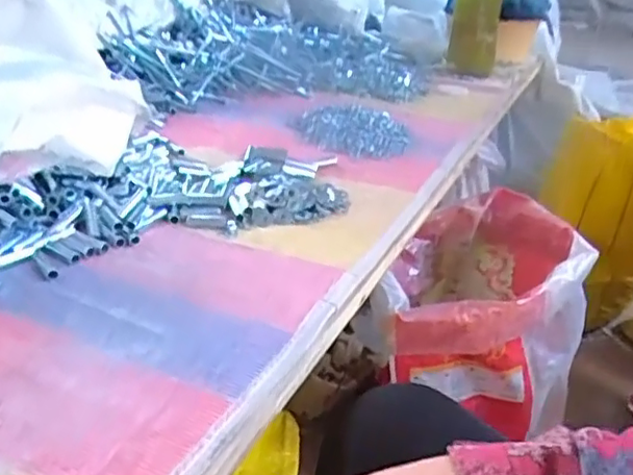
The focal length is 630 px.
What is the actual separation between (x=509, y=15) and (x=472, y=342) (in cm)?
77.1

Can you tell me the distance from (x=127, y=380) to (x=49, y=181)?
1.046ft

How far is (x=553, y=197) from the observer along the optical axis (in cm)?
125.0

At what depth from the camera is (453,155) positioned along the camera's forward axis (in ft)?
3.00

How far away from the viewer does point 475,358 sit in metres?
0.80

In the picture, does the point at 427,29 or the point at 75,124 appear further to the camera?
the point at 427,29

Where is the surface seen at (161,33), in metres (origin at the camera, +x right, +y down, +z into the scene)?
(-0.267, -0.353, 1.098)

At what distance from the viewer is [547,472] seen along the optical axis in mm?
307

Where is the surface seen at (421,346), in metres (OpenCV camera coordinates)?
(0.131, 0.136, 0.776)

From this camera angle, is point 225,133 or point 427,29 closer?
point 225,133

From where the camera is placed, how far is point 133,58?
3.372 ft

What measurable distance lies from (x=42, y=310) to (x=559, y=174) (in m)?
0.98

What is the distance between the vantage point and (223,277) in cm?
58.1

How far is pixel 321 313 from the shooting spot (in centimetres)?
53.8

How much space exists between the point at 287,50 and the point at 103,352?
0.77 metres

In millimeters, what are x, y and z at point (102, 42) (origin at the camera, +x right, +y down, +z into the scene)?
(-336, -307, 1002)

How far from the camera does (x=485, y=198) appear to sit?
37.95 inches

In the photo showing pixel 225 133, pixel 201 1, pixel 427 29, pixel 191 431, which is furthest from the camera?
pixel 427 29

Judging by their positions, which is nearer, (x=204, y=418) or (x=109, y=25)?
(x=204, y=418)

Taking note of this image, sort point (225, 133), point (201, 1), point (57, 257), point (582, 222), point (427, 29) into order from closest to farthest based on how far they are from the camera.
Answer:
1. point (57, 257)
2. point (225, 133)
3. point (201, 1)
4. point (582, 222)
5. point (427, 29)

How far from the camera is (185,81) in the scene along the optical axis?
104.2 centimetres

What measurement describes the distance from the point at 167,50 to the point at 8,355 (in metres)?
0.71

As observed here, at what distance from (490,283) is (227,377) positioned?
25.53 inches
